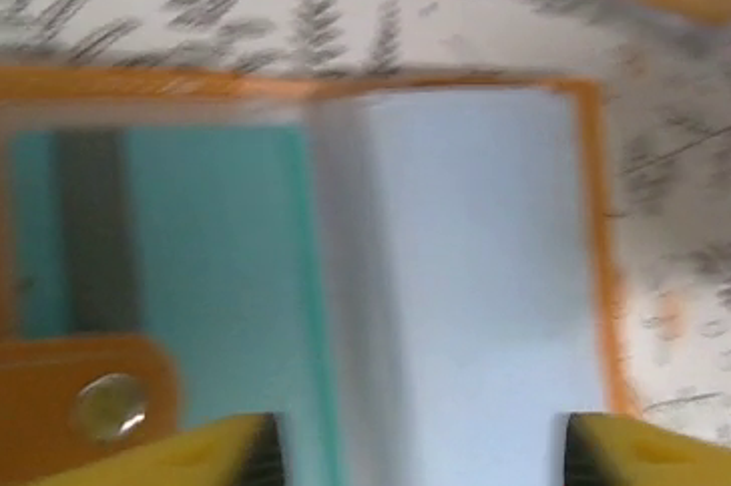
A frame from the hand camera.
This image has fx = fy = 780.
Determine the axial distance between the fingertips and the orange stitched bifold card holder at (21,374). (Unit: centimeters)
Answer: 2.5
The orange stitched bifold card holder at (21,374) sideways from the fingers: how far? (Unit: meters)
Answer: left by 0.062
